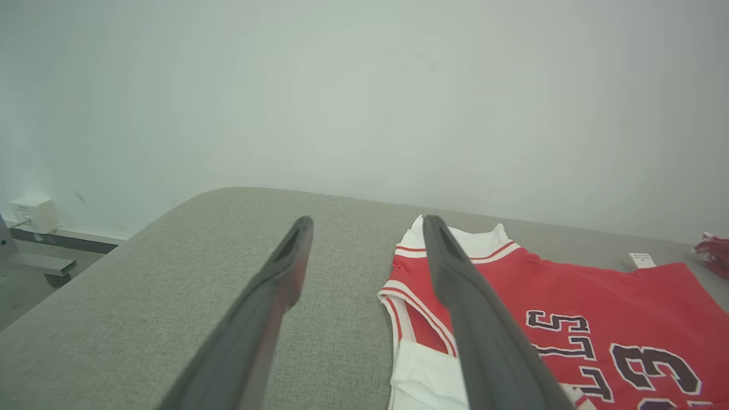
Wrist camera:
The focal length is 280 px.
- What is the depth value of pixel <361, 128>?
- approx. 61 cm
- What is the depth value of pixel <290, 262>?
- approx. 8 cm
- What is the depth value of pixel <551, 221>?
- approx. 68 cm
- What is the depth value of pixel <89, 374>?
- approx. 19 cm
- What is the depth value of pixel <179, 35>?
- approx. 55 cm
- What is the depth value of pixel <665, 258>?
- approx. 43 cm
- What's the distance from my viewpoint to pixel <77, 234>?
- approx. 75 cm
